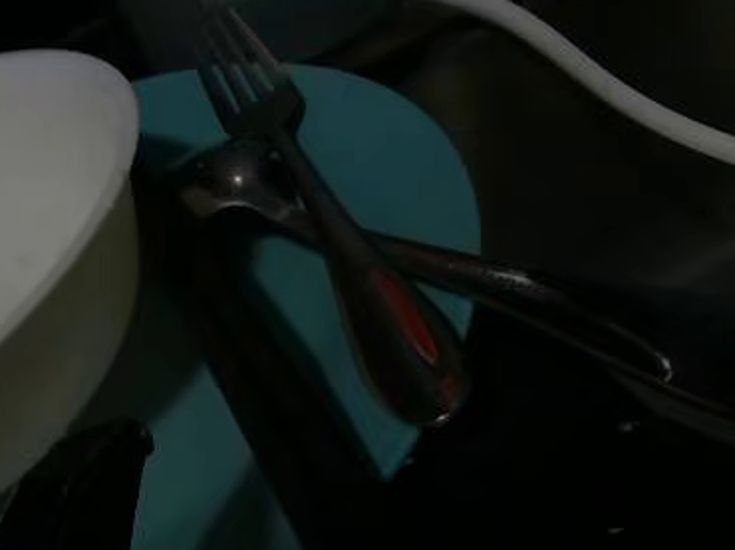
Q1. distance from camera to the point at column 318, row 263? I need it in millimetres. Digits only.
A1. 184

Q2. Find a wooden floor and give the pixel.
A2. No wooden floor in this image

